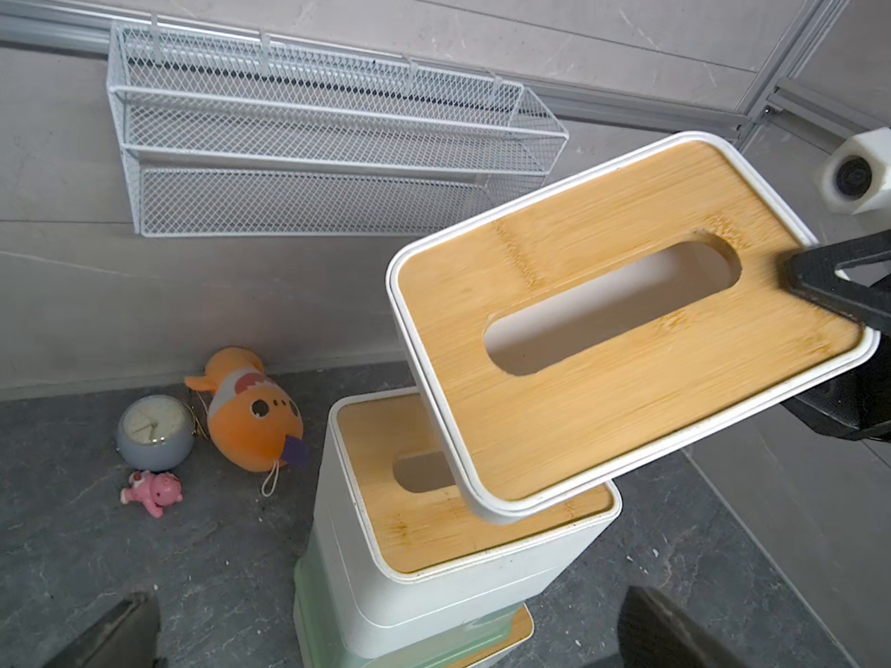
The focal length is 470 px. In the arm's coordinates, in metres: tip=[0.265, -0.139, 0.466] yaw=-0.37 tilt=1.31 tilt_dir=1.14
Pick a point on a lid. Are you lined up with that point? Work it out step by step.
Lid: at (545, 429)
Where the gripper would land if lowered straight down: below the image
Offset right in the image ≈ 0.070 m
Offset up in the image ≈ 0.084 m
Image right, in the arm's axes = (cos(yaw), sin(yaw)) = (cos(-0.37), sin(-0.37)) = (0.932, -0.362)
Image up, in the arm's axes = (-sin(yaw), cos(yaw)) = (0.362, 0.932)
Move = offset right × image right + offset up × image up = 0.070 × (0.932, -0.362) + 0.084 × (0.362, 0.932) = (0.096, 0.053) m
Goal = tip + move = (0.265, -0.139) + (0.096, 0.053) = (0.361, -0.086) m
Distance to move = √(0.096² + 0.053²) = 0.110 m
Lined up (within 0.02 m)? 0.110 ≥ 0.02, so no
